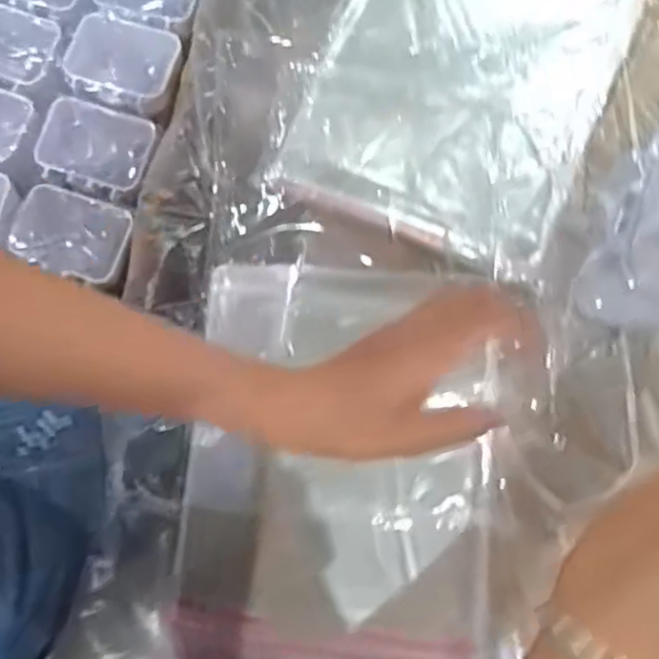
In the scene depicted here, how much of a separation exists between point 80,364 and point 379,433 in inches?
5.84

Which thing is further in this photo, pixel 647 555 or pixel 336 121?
pixel 336 121

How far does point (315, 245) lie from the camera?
0.51 metres

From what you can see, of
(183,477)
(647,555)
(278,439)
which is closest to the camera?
(647,555)

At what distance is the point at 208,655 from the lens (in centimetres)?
47.3

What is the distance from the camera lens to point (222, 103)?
545mm

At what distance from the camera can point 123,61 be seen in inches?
24.22

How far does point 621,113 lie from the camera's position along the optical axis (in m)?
0.51

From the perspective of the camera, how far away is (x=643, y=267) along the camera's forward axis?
1.312 feet

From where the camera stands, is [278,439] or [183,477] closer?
[278,439]

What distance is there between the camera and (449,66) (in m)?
0.53

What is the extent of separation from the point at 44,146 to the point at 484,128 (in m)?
0.36

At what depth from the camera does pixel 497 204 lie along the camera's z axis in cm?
50.7

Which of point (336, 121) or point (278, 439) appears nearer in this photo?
point (278, 439)

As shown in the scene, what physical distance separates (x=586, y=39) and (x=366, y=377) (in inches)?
12.80

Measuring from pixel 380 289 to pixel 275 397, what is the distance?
170mm

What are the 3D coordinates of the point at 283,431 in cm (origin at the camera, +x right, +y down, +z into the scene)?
(-2.3, 5.1, 36.3)

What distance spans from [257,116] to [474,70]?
0.16m

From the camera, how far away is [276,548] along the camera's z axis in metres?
0.48

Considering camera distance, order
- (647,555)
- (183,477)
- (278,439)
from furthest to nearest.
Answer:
(183,477)
(278,439)
(647,555)

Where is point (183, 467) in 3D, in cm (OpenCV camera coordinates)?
(-10.2, 9.6, 50.8)

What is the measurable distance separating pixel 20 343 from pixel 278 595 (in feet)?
0.80

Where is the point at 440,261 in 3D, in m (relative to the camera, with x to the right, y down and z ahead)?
(0.076, -0.047, 0.499)
